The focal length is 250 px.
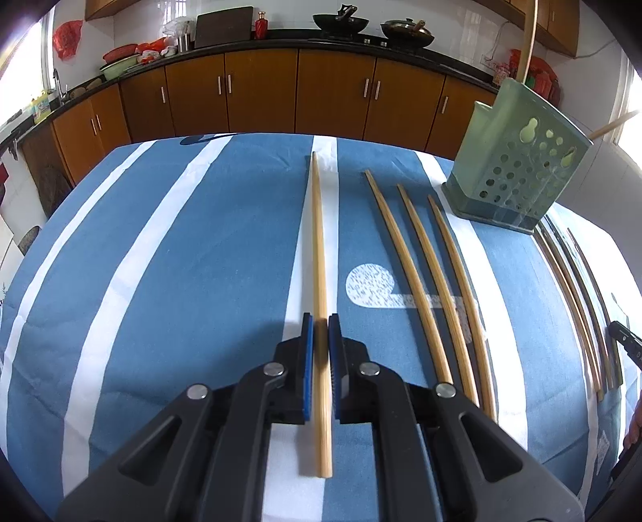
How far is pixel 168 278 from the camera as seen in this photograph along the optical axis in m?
0.140

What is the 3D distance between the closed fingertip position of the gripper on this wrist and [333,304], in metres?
0.017

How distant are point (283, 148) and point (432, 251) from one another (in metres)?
0.194

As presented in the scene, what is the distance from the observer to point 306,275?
0.501 ft

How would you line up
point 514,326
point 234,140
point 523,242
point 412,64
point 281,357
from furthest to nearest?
point 412,64, point 234,140, point 523,242, point 514,326, point 281,357

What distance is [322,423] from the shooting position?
0.323 feet

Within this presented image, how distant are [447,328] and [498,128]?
0.530 ft

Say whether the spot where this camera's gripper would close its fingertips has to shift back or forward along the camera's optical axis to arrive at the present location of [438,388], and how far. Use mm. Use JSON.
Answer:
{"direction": "back", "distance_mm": 68}

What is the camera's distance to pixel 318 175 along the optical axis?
0.734 feet

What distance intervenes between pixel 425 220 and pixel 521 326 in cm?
12.4

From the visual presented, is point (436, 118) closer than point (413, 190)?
No

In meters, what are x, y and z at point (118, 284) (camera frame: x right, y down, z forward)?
(-0.143, 0.016, 0.131)

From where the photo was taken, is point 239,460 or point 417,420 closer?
point 239,460

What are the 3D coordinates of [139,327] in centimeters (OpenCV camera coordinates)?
(-11.0, 3.9, 11.6)

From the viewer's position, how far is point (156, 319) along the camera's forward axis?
121mm

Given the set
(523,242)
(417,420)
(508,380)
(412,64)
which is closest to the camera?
(417,420)

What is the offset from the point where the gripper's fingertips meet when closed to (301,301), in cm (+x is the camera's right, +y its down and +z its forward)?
(-1.1, -1.2, 1.0)

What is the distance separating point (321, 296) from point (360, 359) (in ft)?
0.198

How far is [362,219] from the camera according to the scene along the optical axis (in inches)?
7.52

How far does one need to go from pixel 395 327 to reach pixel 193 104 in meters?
1.513

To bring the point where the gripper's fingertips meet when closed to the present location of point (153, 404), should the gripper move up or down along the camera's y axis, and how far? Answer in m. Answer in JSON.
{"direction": "down", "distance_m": 0.039}

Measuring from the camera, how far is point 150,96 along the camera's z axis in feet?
3.115

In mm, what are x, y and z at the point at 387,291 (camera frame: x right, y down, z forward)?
(42, 18, 150)

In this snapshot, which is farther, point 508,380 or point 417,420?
point 508,380

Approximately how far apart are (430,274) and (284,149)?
20.2 cm

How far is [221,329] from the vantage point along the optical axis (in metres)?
0.124

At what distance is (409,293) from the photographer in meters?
0.151
